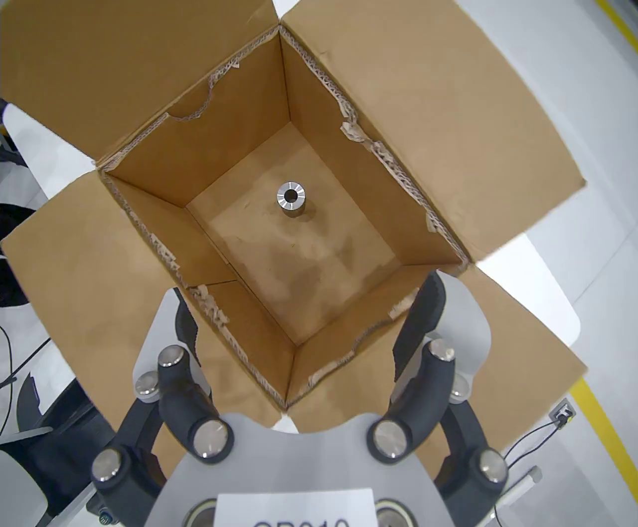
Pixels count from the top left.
Question: What is the distance between the camera and the lone metal cylinder near (291, 196)?
Answer: That's 34.4 cm.

Question: how far away is the surface at (100, 395) from the camera in this shot
Answer: 20.8 cm from the camera.

Question: How much further from the camera does the surface at (363, 268) appear to be than the surface at (98, 97)?
Answer: That's about 18.8 cm.

Question: Could you tell me how far apart the surface at (371, 371) and the lone metal cylinder near (291, 196) really are?
Answer: Just about 24.3 cm.

Question: How far does the surface at (116, 401) lie from the point of view of this shot?
Answer: 20.9 cm from the camera.

Question: Which lies at a shorter distance from the camera: the surface at (371, 371) or the surface at (154, 389)?
Answer: Should be the surface at (154, 389).

